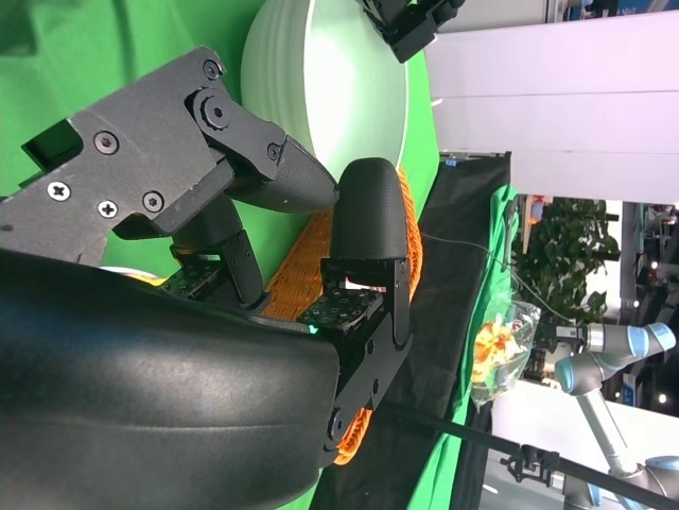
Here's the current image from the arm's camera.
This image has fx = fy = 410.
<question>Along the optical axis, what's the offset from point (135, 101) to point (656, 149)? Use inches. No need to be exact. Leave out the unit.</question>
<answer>85</answer>
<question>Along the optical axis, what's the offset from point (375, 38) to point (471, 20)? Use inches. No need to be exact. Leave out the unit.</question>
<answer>73</answer>
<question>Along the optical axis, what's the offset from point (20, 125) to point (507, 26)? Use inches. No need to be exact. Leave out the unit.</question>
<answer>79</answer>
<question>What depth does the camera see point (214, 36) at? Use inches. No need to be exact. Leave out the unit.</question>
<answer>12</answer>
